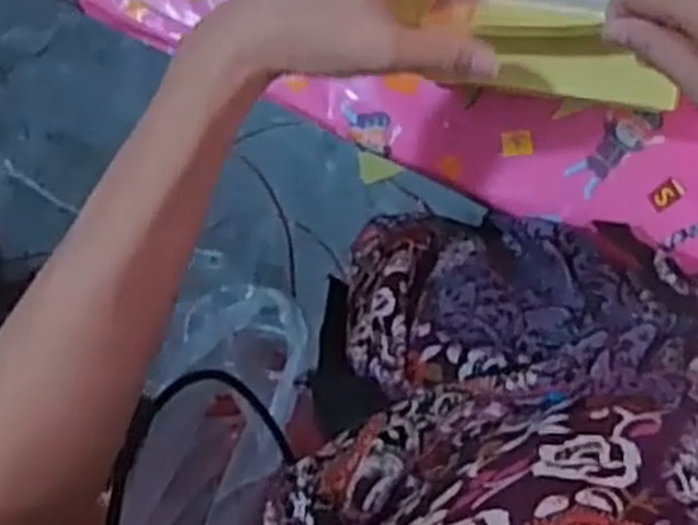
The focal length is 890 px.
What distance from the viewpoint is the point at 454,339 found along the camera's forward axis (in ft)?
1.493

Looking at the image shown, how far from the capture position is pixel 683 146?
57.7 centimetres

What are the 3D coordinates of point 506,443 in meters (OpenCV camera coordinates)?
(0.053, 0.058, 0.304)

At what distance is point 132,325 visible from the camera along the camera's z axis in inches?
15.84

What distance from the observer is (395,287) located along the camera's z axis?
1.703ft

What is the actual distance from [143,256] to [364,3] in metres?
0.143

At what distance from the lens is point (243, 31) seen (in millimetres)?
387

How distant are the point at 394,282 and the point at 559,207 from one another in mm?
153

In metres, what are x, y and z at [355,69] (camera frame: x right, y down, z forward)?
(0.003, -0.085, 0.388)

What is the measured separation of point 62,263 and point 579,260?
0.259 meters

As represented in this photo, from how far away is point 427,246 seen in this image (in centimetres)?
59.1

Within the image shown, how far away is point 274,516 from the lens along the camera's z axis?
39.5cm

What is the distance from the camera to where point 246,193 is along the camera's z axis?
145.0 centimetres

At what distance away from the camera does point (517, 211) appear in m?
0.617

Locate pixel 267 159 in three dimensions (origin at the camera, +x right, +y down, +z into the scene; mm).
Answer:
(-122, -166, 1424)
